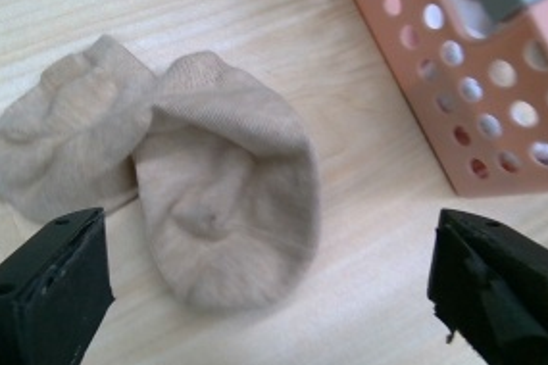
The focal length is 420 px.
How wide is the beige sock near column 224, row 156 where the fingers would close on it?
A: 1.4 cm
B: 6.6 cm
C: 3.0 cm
B: 6.6 cm
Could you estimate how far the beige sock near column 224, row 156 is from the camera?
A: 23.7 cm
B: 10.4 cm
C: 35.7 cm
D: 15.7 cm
D: 15.7 cm
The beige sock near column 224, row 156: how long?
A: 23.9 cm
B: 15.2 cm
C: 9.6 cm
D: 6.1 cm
C: 9.6 cm
